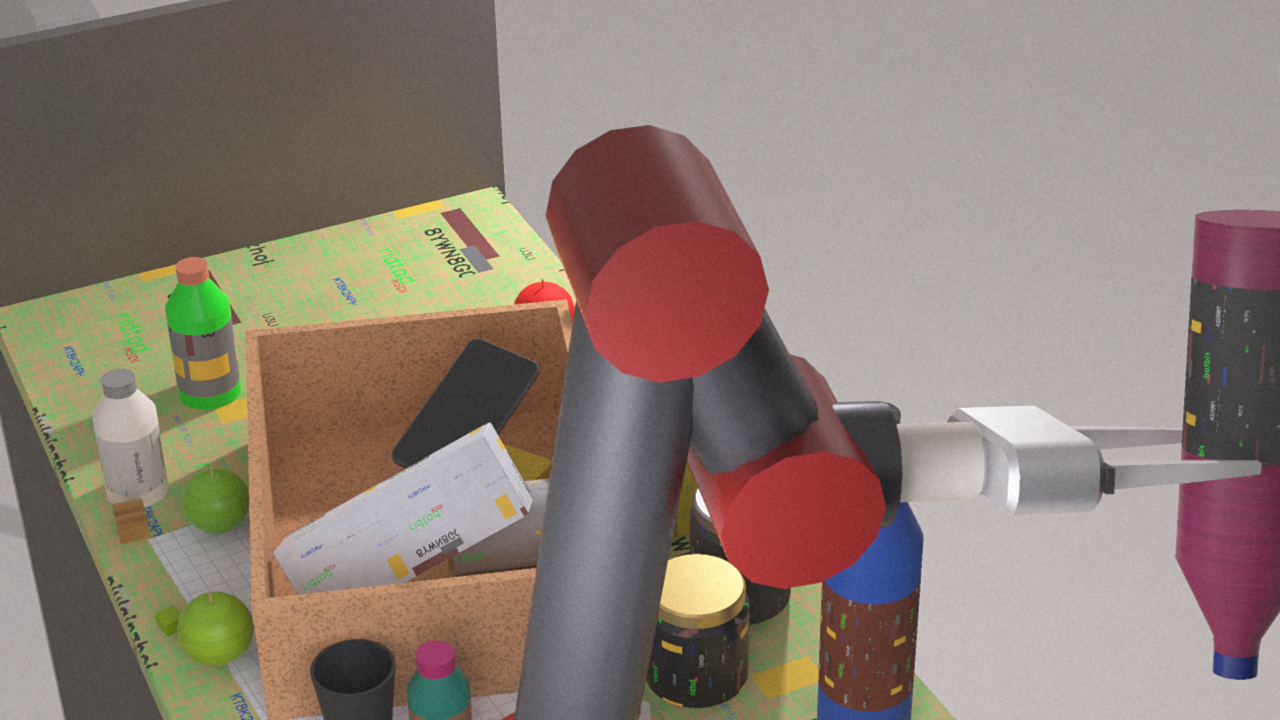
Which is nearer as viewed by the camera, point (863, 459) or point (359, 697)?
point (863, 459)

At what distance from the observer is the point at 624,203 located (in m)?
1.266

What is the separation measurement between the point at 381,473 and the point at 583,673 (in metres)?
0.710

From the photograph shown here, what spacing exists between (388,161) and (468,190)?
4.28 inches

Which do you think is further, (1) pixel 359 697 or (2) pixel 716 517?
(1) pixel 359 697

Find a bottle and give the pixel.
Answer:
(129, 441)

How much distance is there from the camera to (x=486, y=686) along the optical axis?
6.068 ft

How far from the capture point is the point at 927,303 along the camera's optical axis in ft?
13.369

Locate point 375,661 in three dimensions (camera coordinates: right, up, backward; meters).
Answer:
(-0.210, -0.239, -1.792)

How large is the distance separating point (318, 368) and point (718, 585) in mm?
504

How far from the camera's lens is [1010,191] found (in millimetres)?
4403

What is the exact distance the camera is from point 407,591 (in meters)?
1.781

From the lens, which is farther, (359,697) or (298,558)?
(298,558)

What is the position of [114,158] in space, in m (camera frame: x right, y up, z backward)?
(-0.541, 0.208, -2.330)

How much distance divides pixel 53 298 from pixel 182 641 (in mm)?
633

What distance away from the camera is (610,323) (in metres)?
1.264

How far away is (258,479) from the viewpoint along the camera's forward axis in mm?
1905

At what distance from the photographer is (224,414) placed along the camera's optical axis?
86.39 inches
